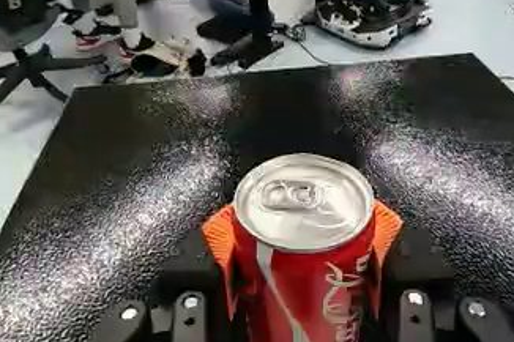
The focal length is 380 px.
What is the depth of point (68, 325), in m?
0.21
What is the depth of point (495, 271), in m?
0.24
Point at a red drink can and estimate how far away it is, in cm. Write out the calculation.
Pixel: (308, 279)
Endpoints: (242, 273), (363, 273)
Size in the image = 363 - 242 = 121 px
Actual size ~ 4.6 cm
Depth = focal length * actual size / size in the image = 380 * 4.6 / 121 = 14.4 cm
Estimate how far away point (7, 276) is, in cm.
23.1
